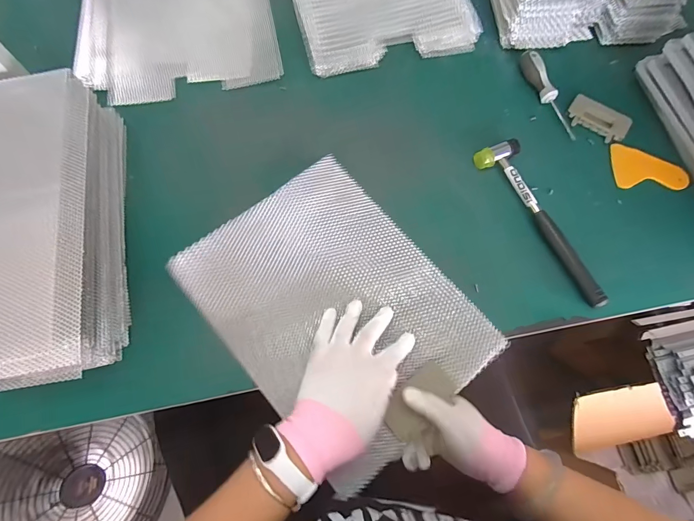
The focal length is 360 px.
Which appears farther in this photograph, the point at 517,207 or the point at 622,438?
the point at 622,438

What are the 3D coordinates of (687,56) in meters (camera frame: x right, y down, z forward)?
(0.442, -0.264, 0.471)

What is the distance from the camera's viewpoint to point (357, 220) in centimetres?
47.7

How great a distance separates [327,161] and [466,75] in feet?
0.898

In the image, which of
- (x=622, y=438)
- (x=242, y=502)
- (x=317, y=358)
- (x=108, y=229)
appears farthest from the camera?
(x=622, y=438)

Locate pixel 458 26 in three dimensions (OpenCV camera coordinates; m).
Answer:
(0.172, -0.359, 0.560)

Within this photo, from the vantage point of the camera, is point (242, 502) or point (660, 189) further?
point (660, 189)

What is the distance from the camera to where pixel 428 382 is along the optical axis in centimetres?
41.0

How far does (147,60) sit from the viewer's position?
0.551 meters

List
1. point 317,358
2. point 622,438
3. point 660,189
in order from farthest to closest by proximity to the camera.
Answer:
point 622,438 → point 660,189 → point 317,358

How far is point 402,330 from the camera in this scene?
428 mm

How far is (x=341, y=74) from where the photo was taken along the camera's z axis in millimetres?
553

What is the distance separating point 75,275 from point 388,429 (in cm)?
35.1

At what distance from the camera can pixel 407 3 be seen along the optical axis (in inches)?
21.72

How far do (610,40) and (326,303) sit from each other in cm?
60.7

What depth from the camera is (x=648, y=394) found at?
682 millimetres

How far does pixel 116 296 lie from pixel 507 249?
19.05 inches

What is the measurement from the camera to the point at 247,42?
0.558m

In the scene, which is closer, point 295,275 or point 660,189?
point 295,275

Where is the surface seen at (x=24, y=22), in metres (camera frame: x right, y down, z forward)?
(-0.496, -0.365, 0.559)

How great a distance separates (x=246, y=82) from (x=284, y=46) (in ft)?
0.265

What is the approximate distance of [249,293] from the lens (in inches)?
17.13

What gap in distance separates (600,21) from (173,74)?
2.181 ft
